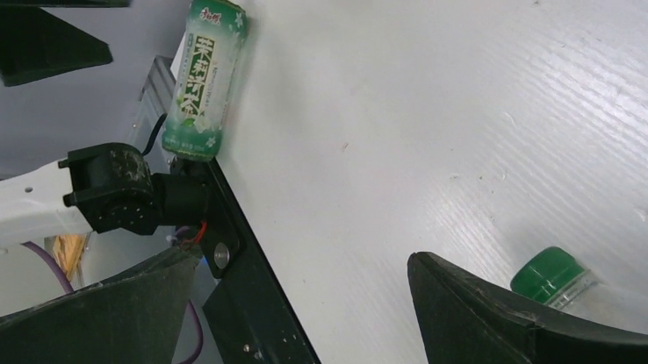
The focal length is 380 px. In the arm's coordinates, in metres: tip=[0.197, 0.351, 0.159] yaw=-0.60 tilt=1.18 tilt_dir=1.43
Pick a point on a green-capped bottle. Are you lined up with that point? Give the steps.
Green-capped bottle: pixel (547, 272)
Spot straight below the gripper: (465, 253)
Offset right in the image ~ 0.059 m
Offset up in the image ~ -0.008 m
Image right, in the arm's axes = (cos(yaw), sin(yaw)) = (cos(-0.60), sin(-0.60)) = (0.825, -0.565)
Image up, in the arm's axes = (-sin(yaw), cos(yaw)) = (0.565, 0.825)
Move = offset right * image right + offset up * image up = 0.059 * (0.825, -0.565) + (-0.008) * (0.565, 0.825) = (0.044, -0.040) m
Target = tip + move = (0.197, 0.351) + (0.044, -0.040) = (0.241, 0.311) m
Distance to move = sqrt(0.044**2 + (-0.040)**2) = 0.059 m
Lined up (within 0.02 m)? 0.059 >= 0.02, so no
